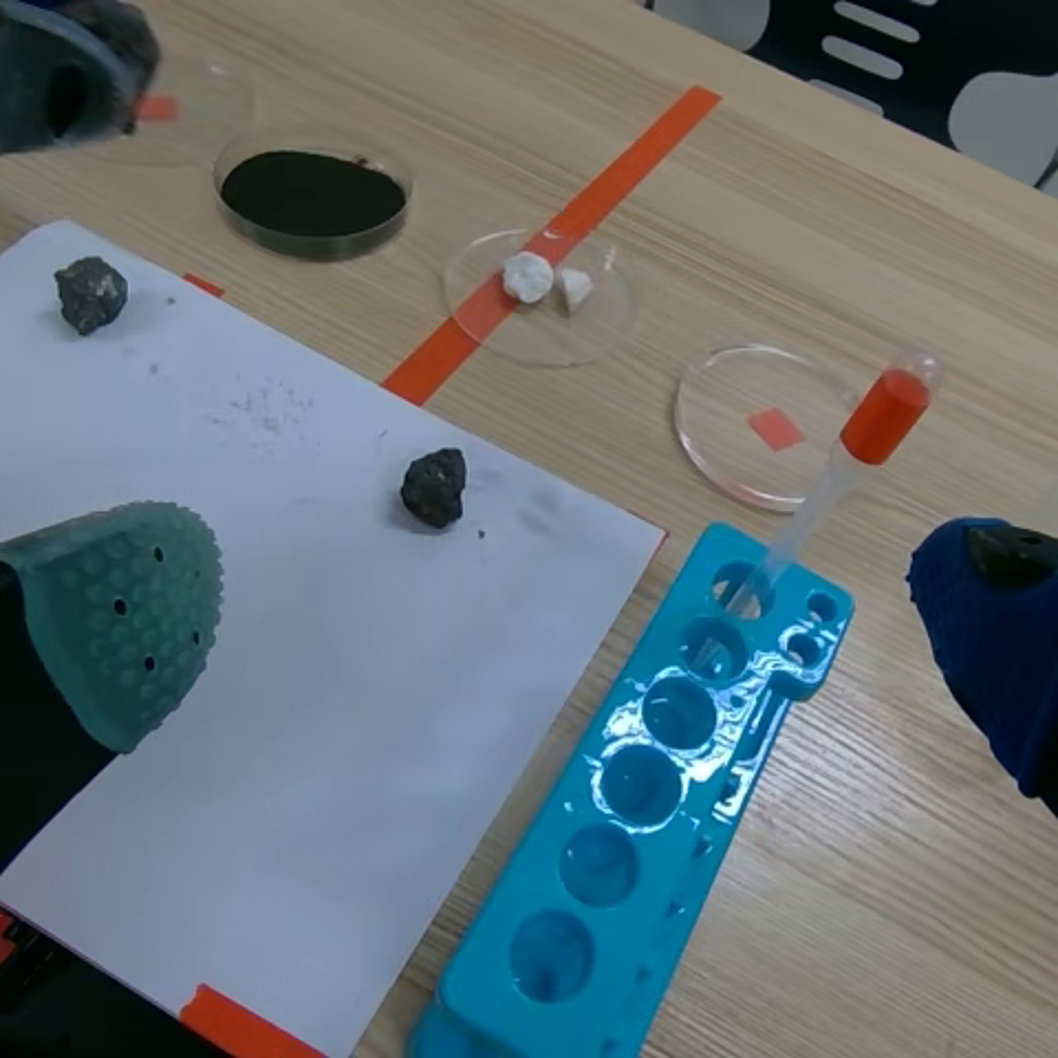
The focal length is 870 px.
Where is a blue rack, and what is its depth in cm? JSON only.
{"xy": [563, 964], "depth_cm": 23.6}
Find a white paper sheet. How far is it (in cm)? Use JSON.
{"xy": [270, 854], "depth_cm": 25.2}
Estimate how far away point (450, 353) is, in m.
0.37
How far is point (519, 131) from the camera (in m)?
0.47
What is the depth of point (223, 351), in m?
0.35
